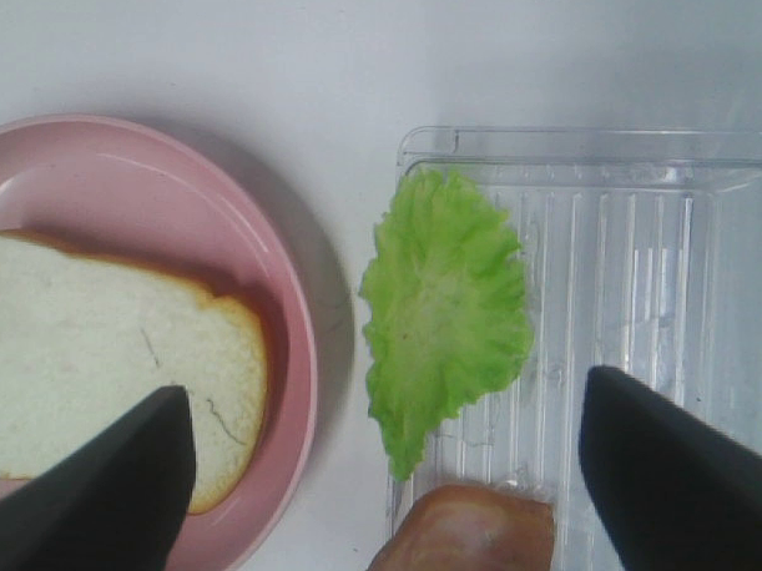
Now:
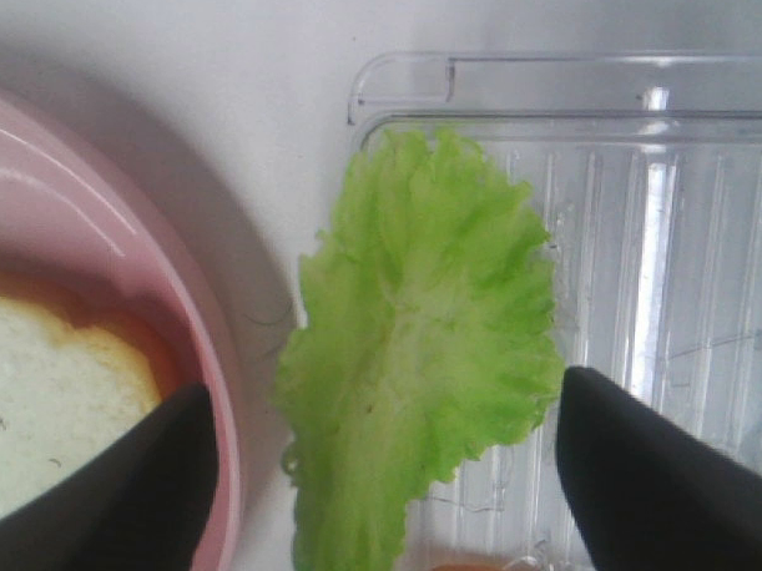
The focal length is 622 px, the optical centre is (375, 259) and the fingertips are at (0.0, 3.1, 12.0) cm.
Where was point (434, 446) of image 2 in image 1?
[444, 391]
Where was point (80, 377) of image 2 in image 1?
[214, 330]
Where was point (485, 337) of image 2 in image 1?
[479, 312]
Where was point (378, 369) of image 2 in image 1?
[408, 326]
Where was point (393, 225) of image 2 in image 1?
[421, 227]
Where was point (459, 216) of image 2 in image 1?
[462, 228]
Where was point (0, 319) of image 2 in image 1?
[167, 290]
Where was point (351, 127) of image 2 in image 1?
[398, 167]
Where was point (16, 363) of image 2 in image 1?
[173, 320]
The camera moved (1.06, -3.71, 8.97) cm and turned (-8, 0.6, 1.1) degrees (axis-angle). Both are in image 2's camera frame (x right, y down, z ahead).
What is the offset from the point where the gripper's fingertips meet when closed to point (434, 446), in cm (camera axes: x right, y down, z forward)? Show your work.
Same point in image 1: (444, 391)
Lens distortion: small
Without the rotation = (444, 391) rotated by (8, -0.6, -1.1) degrees = (438, 301)
Disparity in y = 301 − 446 = -145 px
Pixels from centre = 301 − 259 = 42 px
Depth = (focal length × move down − pixels from centre × move ahead) ÷ disparity = (622 × (-3.71) − 42 × 8.97) ÷ (-145) = (-2307.62 − 376.74) ÷ (-145) = -2684.36 ÷ (-145) = 18.5 cm
Right of the camera = (x − centre x) × depth ÷ focal length = (434 − 375) × 18.5 ÷ 622 = 1.8 cm
Down from the camera = (y − centre y) × depth ÷ focal length = (446 − 259) × 18.5 ÷ 622 = 5.6 cm
From the fingertips = (right, down, depth) − fingertips = (1.8, 5.6, 18.5) − (0.0, 3.1, 12.0) = (1.8, 2.5, 6.5) cm
Would closing now pinch that exact spot? no
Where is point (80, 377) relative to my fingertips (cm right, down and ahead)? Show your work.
Same point in image 1: (214, 330)
Lens distortion: small
Without the rotation = (214, 330) rotated by (8, -0.6, -1.1) degrees = (209, 246)
Disparity in y = 246 − 377 = -131 px
Pixels from centre = 246 − 259 = -13 px
Depth = (focal length × move down − pixels from centre × move ahead) ÷ disparity = (622 × (-3.71) − (-13) × 8.97) ÷ (-131) = (-2307.62 − (-116.61)) ÷ (-131) = -2191.01 ÷ (-131) = 16.7 cm
Right of the camera = (x − centre x) × depth ÷ focal length = (80 − 375) × 16.7 ÷ 622 = -7.9 cm
Down from the camera = (y − centre y) × depth ÷ focal length = (377 − 259) × 16.7 ÷ 622 = 3.2 cm
From the fingertips = (right, down, depth) − fingertips = (-7.9, 3.2, 16.7) − (0.0, 3.1, 12.0) = (-7.9, 0.1, 4.7) cm
Would closing now pinch that exact spot? no
